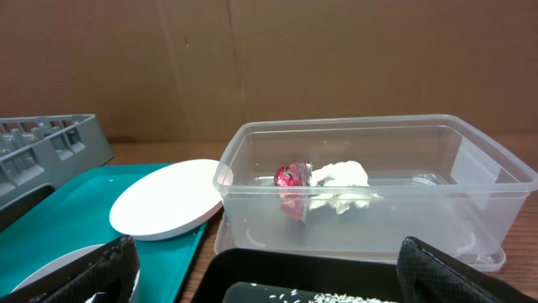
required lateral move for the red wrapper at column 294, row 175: right
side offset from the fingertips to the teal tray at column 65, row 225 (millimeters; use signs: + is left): 307
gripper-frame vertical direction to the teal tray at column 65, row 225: down
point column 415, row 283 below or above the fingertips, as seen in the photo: below
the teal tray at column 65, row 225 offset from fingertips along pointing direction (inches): 10
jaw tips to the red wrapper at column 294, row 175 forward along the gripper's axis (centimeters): 28
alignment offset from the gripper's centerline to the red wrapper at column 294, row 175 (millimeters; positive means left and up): (-40, -131)
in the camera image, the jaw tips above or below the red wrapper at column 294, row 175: below
